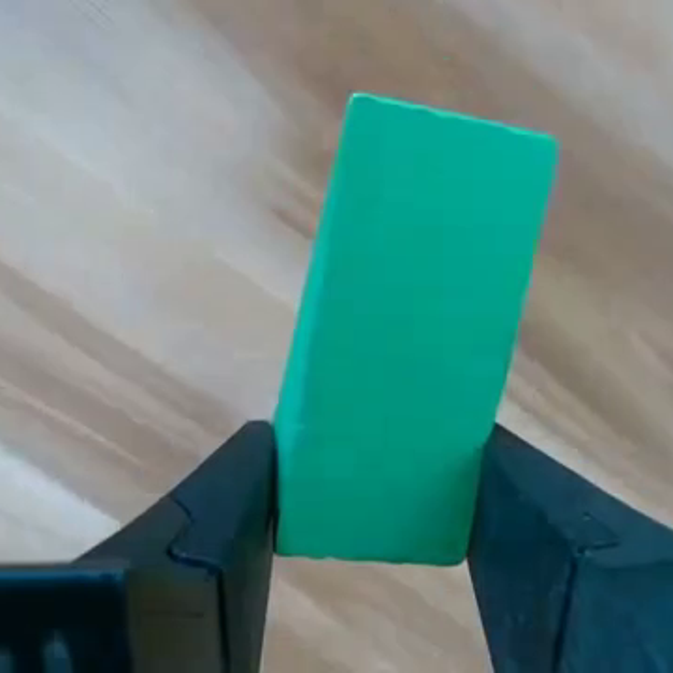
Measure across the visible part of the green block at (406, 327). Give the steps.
Real size ~ 6.3 cm
Edge pixels: (353, 558), (456, 114)
Apparent size = sqrt((456 - 353)**2 + (558 - 114)**2) = 456 px
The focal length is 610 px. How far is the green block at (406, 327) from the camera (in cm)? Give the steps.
Distance from the camera = focal length * real size / apparent size = 610 * 6.3 / 456 = 8.4 cm
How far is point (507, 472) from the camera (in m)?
0.08
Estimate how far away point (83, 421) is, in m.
0.18
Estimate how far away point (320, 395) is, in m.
0.08
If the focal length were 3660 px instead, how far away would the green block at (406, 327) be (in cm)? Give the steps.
Distance from the camera = focal length * real size / apparent size = 3660 * 6.3 / 456 = 50.6 cm
